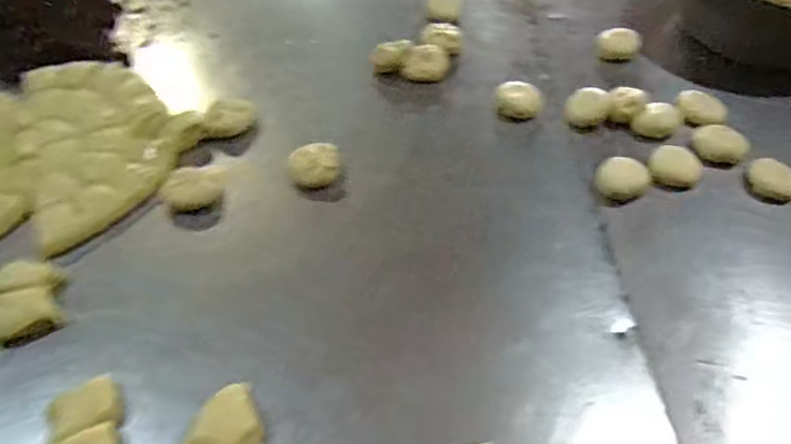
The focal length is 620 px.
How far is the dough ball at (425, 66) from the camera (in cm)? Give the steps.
Edge pixels: (400, 66), (452, 66)
Real size ≈ 7.0 cm
Size in the image = 452 − 400 = 52 px
Distance from the camera = focal length × real size / size in the image = 620 × 7.0 / 52 = 83.5 cm
